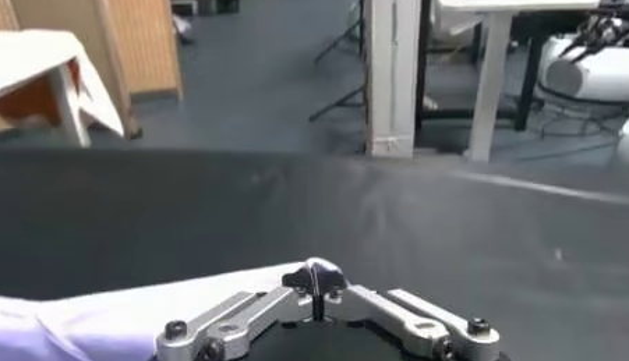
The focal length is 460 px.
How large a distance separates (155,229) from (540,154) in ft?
6.500

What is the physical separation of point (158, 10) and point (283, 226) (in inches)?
93.45

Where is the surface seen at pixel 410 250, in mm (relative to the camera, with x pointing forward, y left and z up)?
(388, -79, -58)

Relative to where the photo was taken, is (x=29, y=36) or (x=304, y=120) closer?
(x=29, y=36)

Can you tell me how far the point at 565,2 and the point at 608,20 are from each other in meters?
0.817

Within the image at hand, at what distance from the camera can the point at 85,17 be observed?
2.011 m

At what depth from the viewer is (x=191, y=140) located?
2334 millimetres

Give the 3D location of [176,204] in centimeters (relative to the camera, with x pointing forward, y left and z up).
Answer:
(45.4, 13.9, -2.4)

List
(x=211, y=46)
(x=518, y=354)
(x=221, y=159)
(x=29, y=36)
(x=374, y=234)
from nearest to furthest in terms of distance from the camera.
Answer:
(x=518, y=354)
(x=374, y=234)
(x=221, y=159)
(x=29, y=36)
(x=211, y=46)

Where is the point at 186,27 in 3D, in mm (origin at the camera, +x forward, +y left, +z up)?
(4045, 1161, 1384)

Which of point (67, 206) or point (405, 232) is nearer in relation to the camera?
point (405, 232)

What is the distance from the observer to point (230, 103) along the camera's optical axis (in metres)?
2.703

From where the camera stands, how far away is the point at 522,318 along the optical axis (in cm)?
32.7

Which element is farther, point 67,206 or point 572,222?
point 67,206

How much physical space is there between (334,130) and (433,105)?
57.0 cm

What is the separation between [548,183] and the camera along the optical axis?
1.510 feet

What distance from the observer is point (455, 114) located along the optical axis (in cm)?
230.4

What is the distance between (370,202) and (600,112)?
7.833ft

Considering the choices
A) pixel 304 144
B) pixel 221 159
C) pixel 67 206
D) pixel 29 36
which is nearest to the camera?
pixel 67 206

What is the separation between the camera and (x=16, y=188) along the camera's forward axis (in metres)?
0.490

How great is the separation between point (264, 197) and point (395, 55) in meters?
0.790

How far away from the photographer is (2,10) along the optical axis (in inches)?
80.65

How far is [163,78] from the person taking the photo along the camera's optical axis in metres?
2.629
